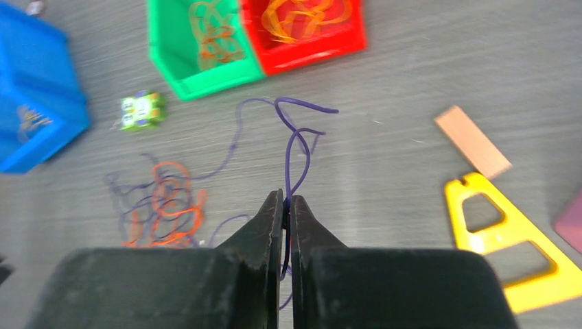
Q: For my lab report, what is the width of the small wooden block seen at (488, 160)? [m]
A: ~0.025 m
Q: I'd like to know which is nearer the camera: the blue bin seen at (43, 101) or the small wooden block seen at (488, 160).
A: The small wooden block
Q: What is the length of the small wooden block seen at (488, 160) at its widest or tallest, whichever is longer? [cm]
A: ~7.7 cm
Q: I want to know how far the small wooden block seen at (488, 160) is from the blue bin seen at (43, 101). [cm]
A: ~55.9 cm
